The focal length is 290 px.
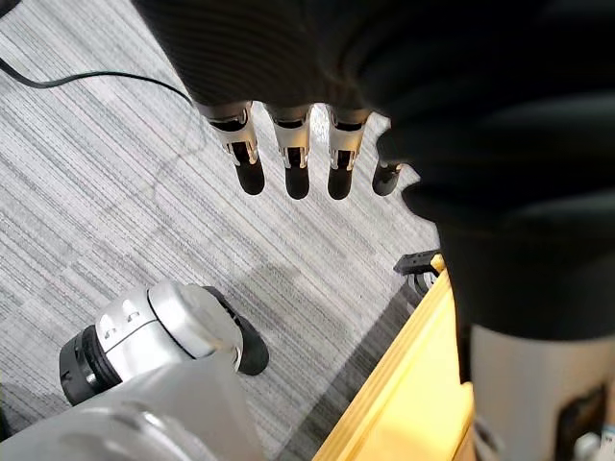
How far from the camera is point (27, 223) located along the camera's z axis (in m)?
0.460

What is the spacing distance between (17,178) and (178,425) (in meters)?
0.569

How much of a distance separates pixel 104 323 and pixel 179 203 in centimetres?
35.6

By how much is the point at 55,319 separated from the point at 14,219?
17.2cm

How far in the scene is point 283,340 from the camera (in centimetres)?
56.4

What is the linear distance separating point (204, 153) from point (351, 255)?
14.73 inches

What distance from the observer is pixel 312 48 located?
0.226 feet

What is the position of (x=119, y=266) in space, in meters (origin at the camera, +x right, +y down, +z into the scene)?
(-0.333, 0.046, 0.492)

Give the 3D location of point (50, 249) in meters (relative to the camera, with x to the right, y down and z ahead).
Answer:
(-0.430, 0.016, 0.466)

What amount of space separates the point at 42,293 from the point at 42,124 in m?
0.284

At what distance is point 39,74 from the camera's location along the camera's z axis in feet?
1.605

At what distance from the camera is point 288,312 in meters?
0.577

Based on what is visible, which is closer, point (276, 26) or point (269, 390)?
point (276, 26)

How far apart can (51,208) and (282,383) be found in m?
0.501

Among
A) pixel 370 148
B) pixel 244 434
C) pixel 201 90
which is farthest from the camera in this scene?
pixel 370 148

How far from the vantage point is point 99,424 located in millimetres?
110

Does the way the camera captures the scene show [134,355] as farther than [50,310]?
No

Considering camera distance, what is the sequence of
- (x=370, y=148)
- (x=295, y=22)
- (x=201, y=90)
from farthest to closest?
(x=370, y=148), (x=201, y=90), (x=295, y=22)

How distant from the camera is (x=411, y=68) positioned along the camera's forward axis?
0.049m

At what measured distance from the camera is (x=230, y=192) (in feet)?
1.884

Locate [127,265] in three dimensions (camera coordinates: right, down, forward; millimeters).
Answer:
(-322, 45, 495)

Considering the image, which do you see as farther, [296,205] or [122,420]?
[296,205]

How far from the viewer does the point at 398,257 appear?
69.7cm
